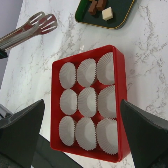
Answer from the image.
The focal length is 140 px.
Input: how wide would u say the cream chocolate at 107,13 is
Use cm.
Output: 2.9 cm or so.
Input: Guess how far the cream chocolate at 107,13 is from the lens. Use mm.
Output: 369 mm or so.
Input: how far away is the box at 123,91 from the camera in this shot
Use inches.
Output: Close to 12.0 in.
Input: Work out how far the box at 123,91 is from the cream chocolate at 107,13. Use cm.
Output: About 21.8 cm, straight-line.
